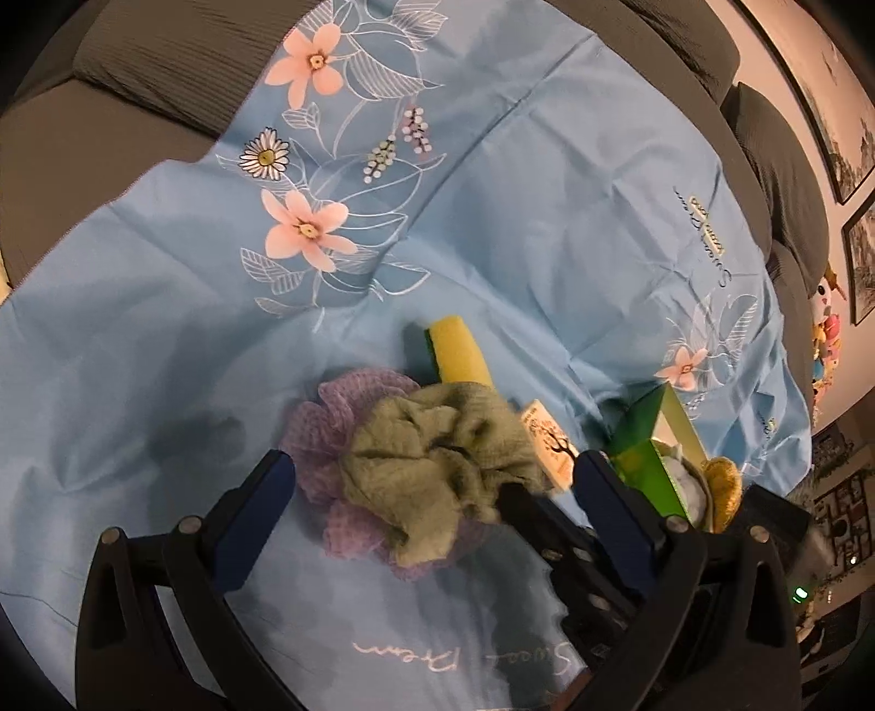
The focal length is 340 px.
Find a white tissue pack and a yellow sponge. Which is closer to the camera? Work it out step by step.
White tissue pack: pixel (550, 443), depth ~ 25.8 cm
Yellow sponge: pixel (460, 350), depth ~ 21.5 cm
Comparison: 21.5 < 25.8
Closer: yellow sponge
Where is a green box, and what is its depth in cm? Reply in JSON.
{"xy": [651, 454], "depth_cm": 26.4}
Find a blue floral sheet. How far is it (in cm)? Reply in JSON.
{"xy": [493, 219], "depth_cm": 32.3}
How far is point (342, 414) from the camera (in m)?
0.157
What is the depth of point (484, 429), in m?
0.154
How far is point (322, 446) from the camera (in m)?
0.153
